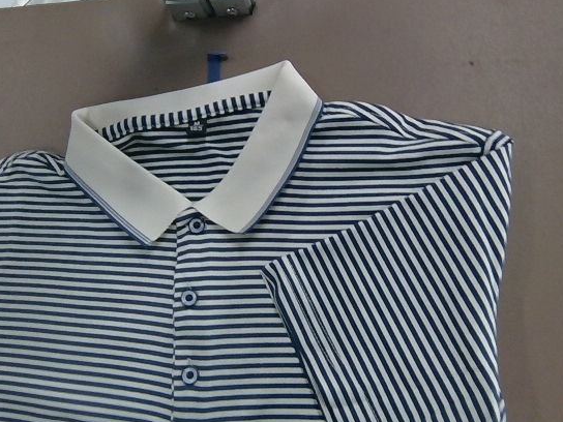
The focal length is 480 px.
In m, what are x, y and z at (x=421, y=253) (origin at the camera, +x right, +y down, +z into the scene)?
(0.090, 0.028, 0.305)

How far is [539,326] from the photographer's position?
0.946 ft

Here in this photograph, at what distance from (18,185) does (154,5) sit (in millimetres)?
176

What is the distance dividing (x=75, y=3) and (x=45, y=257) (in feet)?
0.691

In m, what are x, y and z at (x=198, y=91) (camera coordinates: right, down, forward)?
(-0.062, -0.089, 0.358)

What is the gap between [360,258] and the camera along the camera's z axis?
0.313 metres

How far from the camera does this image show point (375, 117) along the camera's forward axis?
32.5 cm

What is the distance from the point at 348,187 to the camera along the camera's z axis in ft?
1.069

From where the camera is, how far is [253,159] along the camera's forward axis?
33.7cm

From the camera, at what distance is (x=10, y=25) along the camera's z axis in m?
0.406

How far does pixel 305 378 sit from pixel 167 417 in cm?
9.2

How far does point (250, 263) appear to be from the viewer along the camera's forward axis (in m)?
0.326

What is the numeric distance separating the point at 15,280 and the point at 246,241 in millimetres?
172

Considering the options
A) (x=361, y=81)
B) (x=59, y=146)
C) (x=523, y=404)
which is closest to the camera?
(x=523, y=404)

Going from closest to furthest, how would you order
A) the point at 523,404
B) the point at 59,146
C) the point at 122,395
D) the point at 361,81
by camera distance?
the point at 523,404, the point at 122,395, the point at 361,81, the point at 59,146

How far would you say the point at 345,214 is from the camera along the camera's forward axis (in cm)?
32.2

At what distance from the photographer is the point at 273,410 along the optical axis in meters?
0.298

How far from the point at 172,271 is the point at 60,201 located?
105 millimetres

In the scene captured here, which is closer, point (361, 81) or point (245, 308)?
point (245, 308)

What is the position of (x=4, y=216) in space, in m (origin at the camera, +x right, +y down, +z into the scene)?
(-0.207, 0.004, 0.364)

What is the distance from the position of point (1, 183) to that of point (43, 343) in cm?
12.8

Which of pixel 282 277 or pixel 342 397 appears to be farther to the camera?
pixel 282 277
